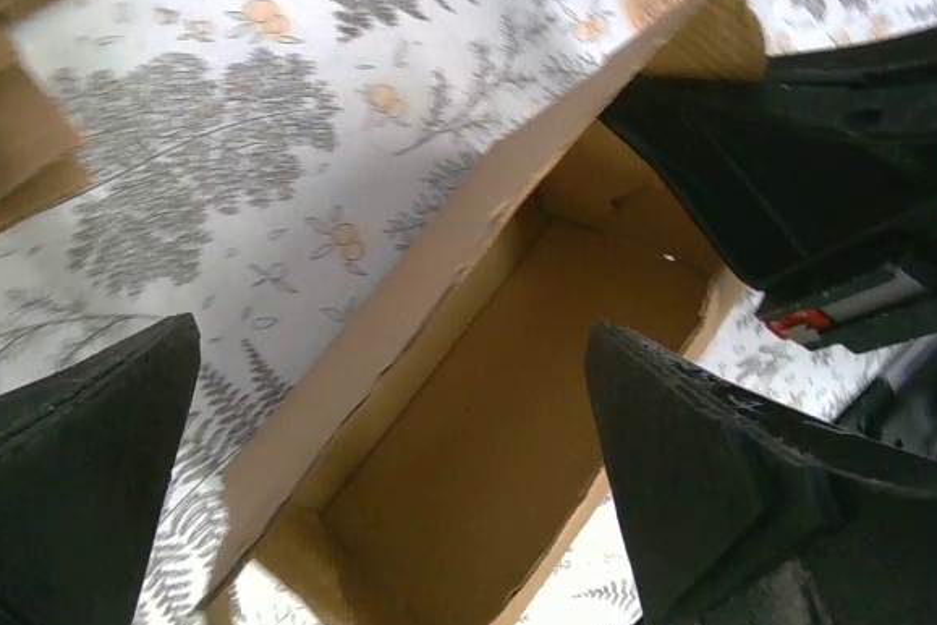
Compared with the jaws, is the floral-patterned table cover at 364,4 on the left or the right? -> Left.
How much does the wrist need to advance for the fingertips to be even with the floral-patterned table cover (inches)? Round it. -> Approx. 7 inches.
Work out how far the cardboard at 418,481 is from the camera's viewpoint. Answer in inches. Round it. -> Approx. 10 inches.
